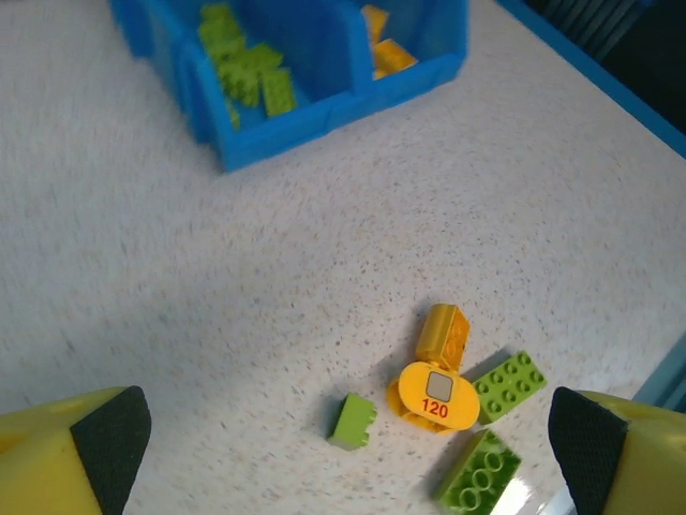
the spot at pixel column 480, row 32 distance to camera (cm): 60.3
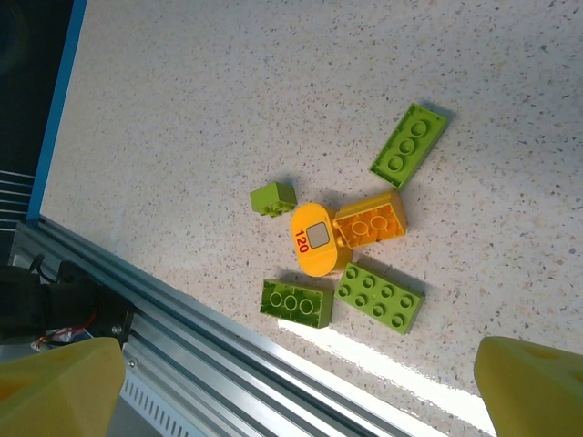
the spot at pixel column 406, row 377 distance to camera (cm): 27.8
